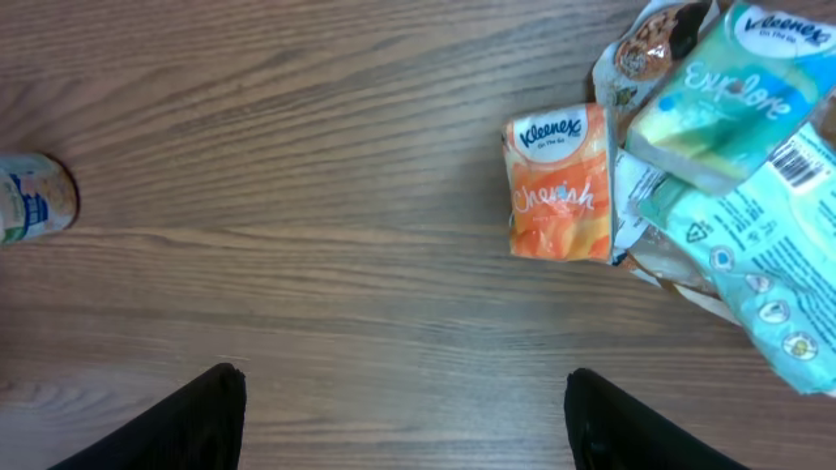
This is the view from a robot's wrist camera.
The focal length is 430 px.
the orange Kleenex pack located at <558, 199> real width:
1.9 inches
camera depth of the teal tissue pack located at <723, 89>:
6.8 inches
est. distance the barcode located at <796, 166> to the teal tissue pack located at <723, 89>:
1.9 inches
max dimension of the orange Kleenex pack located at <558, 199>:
2.9 inches
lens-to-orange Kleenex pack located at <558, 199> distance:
8.3 inches
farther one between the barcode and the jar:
The jar
